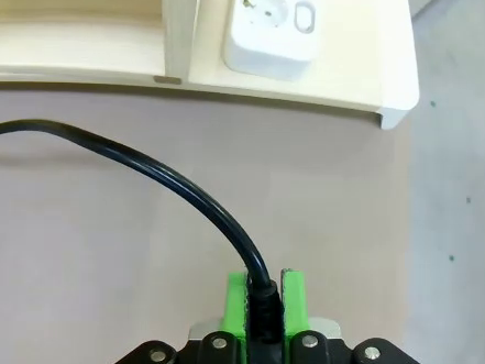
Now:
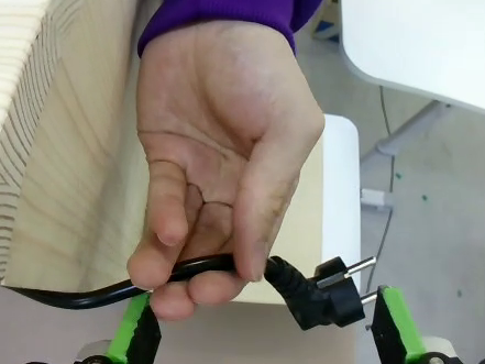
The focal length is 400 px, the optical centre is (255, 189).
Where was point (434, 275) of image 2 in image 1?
[444, 180]
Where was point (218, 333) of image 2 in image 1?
[270, 143]
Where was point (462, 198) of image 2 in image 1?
[469, 107]
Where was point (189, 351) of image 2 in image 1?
[239, 163]
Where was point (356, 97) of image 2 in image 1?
hidden
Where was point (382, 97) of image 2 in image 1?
hidden
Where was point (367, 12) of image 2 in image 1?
out of view
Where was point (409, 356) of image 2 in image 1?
on the gripper
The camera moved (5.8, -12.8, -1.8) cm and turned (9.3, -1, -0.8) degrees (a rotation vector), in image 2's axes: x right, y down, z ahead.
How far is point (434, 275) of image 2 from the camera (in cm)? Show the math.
In image 1: (444, 180)
Lens distortion: too large to triangulate
Depth by eye ≈ 143.7 cm
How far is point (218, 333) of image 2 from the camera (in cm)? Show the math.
In image 1: (270, 143)
Lens distortion: too large to triangulate
Depth by eye ≈ 38.5 cm
